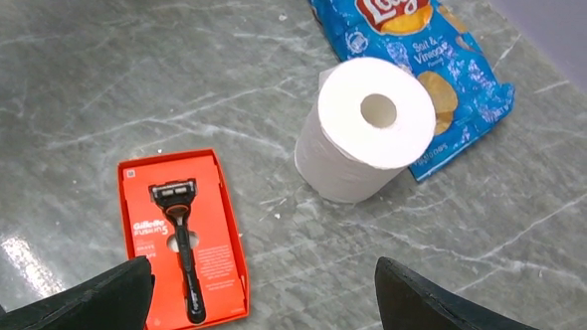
If only the gripper can be moved, which way, left or right, should it go in the camera image to line up with the white roll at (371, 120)? Return JSON. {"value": "right"}
Is the white roll inside a full-height crop that spans from the image's left edge to the gripper? Return JSON. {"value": "no"}
